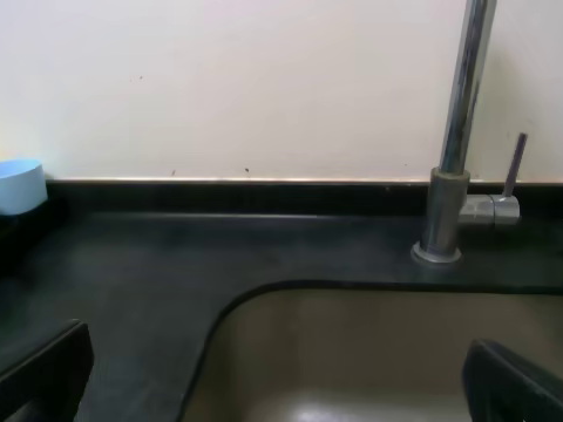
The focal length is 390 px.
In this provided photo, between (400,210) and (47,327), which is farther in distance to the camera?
(400,210)

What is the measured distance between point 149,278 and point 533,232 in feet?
1.436

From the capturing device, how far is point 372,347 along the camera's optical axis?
40.1cm

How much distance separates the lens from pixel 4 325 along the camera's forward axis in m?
0.340

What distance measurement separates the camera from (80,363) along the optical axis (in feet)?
0.302

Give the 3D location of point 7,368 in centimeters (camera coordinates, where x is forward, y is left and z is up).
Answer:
(7.3, 5.3, -3.1)

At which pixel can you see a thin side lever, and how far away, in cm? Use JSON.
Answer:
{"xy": [516, 164], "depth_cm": 38.1}

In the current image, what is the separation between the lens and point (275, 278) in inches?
15.30

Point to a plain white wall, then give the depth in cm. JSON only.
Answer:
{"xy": [256, 82], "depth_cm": 44.7}

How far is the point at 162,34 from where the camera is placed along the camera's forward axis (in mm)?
431

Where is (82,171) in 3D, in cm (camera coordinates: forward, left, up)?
(51.3, 26.8, 5.3)

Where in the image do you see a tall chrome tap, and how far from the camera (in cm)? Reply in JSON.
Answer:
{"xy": [455, 141], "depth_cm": 36.0}

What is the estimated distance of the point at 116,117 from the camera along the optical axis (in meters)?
0.477

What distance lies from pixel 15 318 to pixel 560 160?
613 millimetres

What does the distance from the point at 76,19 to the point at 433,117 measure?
1.386ft

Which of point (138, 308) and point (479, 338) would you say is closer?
point (138, 308)

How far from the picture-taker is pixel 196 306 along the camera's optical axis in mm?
355

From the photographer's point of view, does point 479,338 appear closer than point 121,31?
Yes

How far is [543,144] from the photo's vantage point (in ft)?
1.498

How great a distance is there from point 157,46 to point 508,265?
45.0cm
